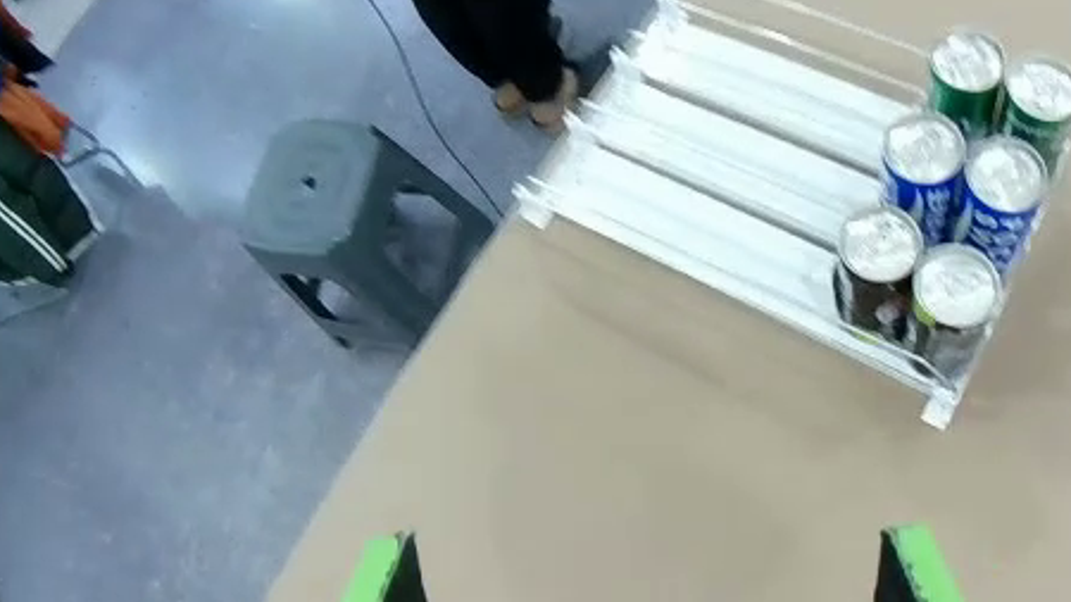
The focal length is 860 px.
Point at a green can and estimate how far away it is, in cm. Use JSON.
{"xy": [969, 58], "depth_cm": 53.0}
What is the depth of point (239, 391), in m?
1.763
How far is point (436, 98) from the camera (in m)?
1.988
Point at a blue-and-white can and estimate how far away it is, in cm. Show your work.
Location: (922, 148)
Edge pixels: (884, 178), (960, 178)
Apparent size = 960 - 884 = 76 px
Physical size ≈ 4.8 cm
Depth = focal length × physical size / apparent size = 860 × 4.8 / 76 = 54.3 cm
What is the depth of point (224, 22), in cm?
231.6
